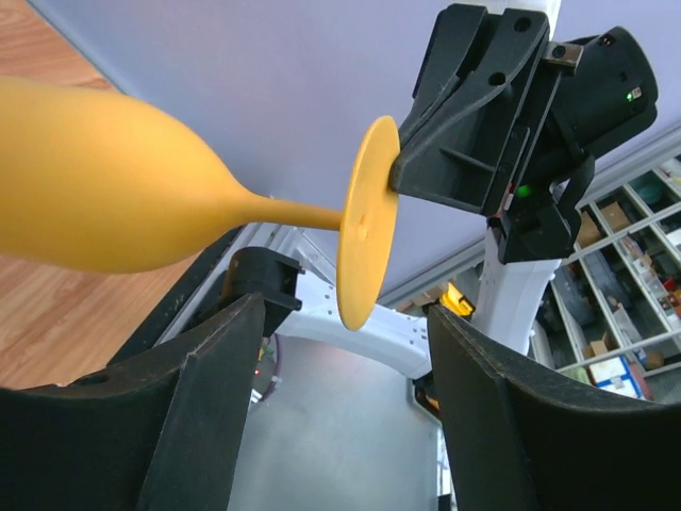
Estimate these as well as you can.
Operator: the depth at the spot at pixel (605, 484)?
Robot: 5.3 cm.
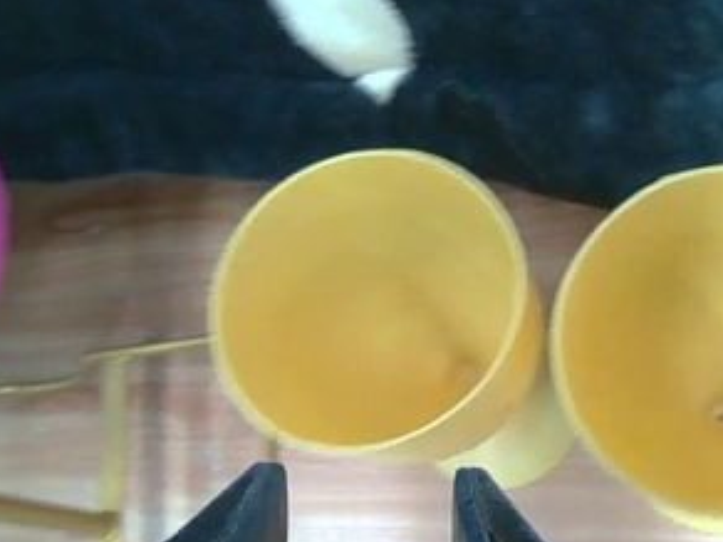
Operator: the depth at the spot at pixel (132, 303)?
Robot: 47.5 cm.
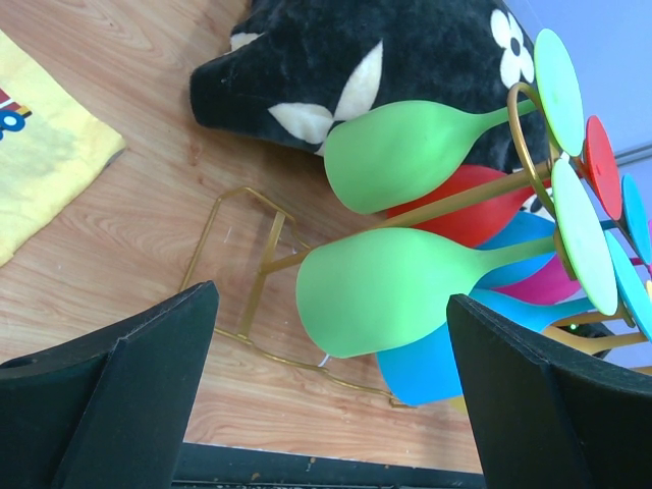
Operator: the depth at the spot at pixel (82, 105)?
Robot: 36.8 cm.
